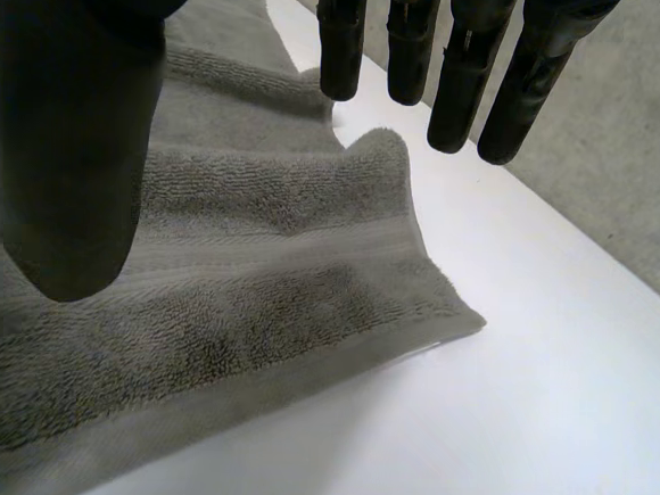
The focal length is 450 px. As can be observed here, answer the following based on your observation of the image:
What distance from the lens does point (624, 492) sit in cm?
29.3

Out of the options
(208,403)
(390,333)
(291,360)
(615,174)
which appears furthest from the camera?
(615,174)

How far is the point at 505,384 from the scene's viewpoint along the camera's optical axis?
31.5 cm

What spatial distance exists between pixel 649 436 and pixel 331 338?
26.7 centimetres

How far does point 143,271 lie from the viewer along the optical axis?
255mm

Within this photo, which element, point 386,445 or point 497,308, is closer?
point 386,445

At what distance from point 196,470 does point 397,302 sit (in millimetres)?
175

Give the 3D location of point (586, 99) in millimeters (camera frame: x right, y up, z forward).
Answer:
(310, 179, 536)

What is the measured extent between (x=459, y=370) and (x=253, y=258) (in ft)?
0.516

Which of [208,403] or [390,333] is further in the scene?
[390,333]

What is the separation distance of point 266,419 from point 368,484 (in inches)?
2.37

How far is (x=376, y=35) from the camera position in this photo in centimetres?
66.8

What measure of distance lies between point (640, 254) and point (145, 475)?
59.3 centimetres

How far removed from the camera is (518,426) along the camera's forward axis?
0.294m

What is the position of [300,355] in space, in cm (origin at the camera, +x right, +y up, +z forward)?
(-1.7, -6.3, 26.1)

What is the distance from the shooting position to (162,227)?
274mm

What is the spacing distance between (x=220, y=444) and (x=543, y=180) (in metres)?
0.539

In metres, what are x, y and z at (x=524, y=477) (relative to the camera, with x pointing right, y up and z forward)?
(0.116, -0.137, 0.268)

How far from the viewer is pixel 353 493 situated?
0.719ft

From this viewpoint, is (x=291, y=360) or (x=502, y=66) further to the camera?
(x=502, y=66)

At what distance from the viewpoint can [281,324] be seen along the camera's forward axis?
0.269m

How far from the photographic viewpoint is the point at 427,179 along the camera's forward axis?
19.54 inches

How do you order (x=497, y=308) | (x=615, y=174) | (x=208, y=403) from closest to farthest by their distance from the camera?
(x=208, y=403)
(x=497, y=308)
(x=615, y=174)
